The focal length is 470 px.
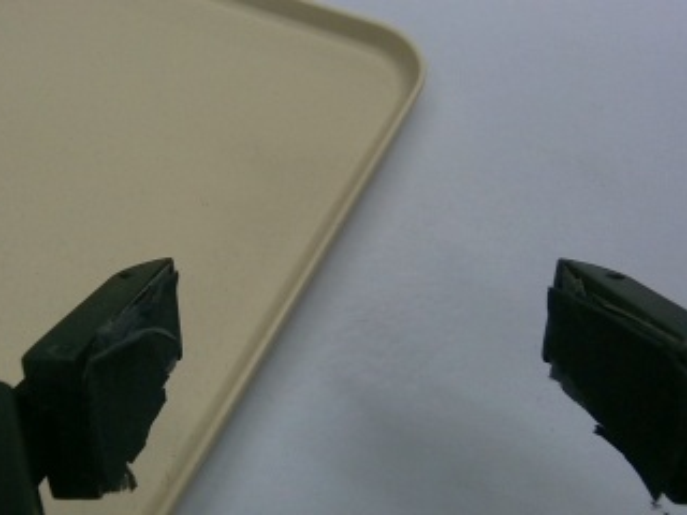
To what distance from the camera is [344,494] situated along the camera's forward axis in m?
0.138

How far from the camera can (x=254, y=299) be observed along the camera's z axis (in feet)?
0.542

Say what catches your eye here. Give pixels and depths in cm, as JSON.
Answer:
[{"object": "table", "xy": [563, 129], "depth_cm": 21.3}]

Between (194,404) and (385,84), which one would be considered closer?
(194,404)

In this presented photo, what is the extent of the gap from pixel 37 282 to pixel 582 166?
22.3 cm

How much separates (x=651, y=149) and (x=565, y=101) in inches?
1.65

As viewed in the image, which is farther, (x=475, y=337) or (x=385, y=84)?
(x=385, y=84)

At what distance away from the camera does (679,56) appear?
0.241m

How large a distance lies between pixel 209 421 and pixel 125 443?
79 millimetres

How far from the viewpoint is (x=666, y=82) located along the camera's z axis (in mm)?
231

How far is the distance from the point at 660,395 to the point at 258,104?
185 millimetres

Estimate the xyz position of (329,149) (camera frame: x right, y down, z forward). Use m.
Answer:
(-0.006, -0.046, 0.198)

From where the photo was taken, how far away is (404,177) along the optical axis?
195 millimetres

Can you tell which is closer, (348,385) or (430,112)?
(348,385)

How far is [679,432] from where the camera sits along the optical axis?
7.0 cm

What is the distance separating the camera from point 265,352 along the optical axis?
0.492 ft

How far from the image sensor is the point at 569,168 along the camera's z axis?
0.664 feet

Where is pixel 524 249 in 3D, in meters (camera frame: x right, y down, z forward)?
(0.069, -0.003, 0.182)
